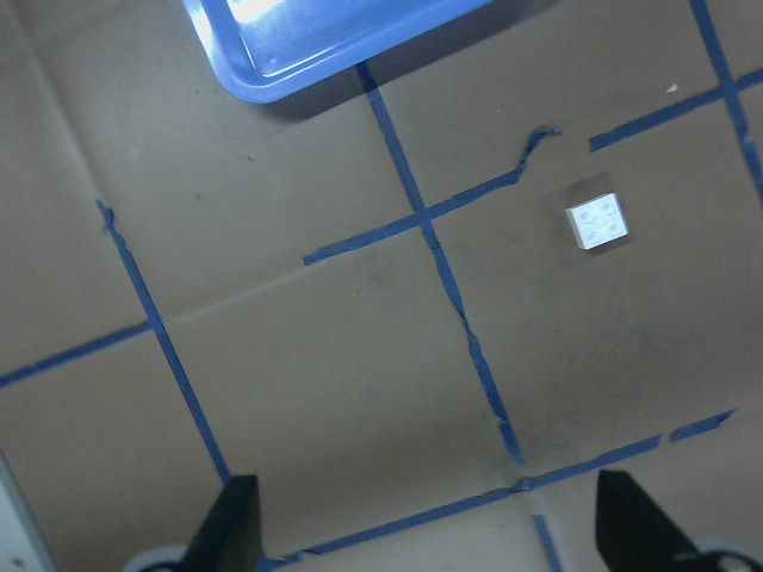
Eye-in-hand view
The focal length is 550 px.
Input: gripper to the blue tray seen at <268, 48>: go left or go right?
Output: Left
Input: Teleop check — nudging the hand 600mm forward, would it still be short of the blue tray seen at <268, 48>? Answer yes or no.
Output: No
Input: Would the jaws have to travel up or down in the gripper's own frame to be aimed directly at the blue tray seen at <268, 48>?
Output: Up
